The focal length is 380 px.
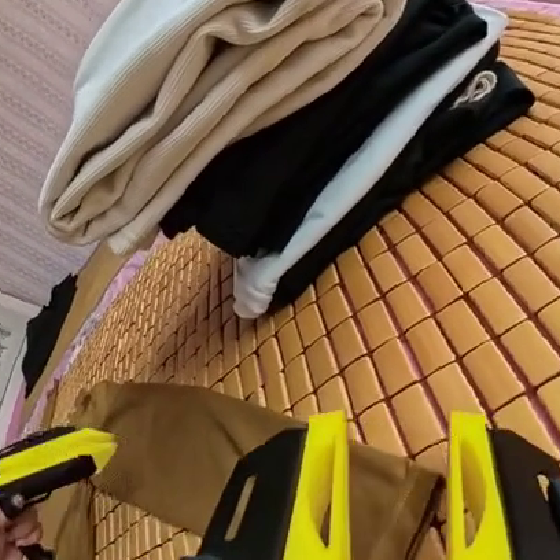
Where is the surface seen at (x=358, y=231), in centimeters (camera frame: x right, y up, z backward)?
(6.9, 4.6, -35.5)

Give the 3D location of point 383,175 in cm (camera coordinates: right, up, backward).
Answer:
(8.4, 9.4, -33.3)

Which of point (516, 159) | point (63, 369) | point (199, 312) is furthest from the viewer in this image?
point (63, 369)

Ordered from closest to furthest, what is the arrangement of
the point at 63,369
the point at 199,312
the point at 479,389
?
the point at 479,389 → the point at 199,312 → the point at 63,369

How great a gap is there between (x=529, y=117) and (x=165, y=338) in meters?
0.54

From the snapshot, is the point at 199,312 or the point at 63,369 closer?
the point at 199,312

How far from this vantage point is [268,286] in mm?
357

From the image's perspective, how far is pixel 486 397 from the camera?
0.18 metres

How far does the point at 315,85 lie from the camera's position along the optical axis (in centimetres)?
27.0

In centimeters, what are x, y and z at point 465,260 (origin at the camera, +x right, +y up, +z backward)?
(12.8, 2.0, -25.5)

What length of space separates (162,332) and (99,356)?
352mm

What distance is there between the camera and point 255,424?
29.6 centimetres

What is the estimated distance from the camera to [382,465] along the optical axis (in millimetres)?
194

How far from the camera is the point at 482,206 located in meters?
0.28

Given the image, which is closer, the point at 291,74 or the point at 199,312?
the point at 291,74

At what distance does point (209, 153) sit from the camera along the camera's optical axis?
279 millimetres

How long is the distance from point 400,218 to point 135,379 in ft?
1.56

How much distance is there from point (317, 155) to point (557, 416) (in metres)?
0.26

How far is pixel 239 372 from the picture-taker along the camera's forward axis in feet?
1.24

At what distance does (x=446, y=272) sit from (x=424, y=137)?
13.7 centimetres

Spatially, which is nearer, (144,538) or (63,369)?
(144,538)

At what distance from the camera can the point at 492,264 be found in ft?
0.78
